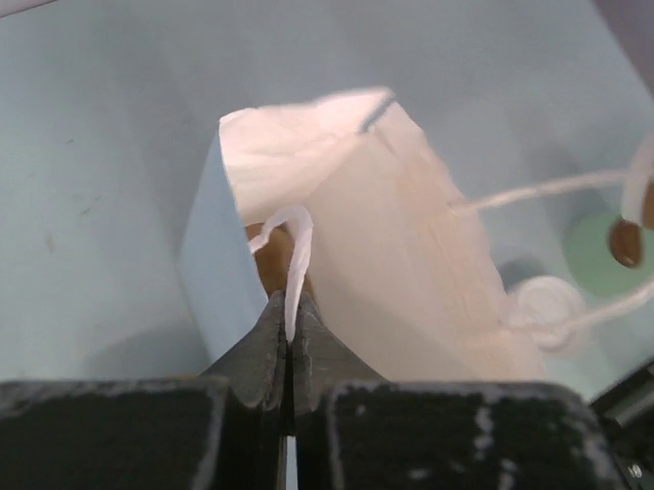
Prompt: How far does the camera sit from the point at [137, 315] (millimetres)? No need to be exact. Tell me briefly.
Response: 446 mm, roughly.

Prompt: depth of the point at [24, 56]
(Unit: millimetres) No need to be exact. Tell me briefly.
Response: I'd say 468 mm.

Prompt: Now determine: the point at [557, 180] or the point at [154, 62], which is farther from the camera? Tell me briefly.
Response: That's the point at [557, 180].

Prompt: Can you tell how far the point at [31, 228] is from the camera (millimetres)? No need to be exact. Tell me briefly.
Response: Its depth is about 439 mm.

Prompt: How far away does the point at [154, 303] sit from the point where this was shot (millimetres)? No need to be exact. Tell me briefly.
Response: Roughly 452 mm.

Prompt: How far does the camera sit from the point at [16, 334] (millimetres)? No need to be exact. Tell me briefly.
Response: Maybe 418 mm.

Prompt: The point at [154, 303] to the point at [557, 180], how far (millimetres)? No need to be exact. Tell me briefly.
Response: About 515 mm apart.

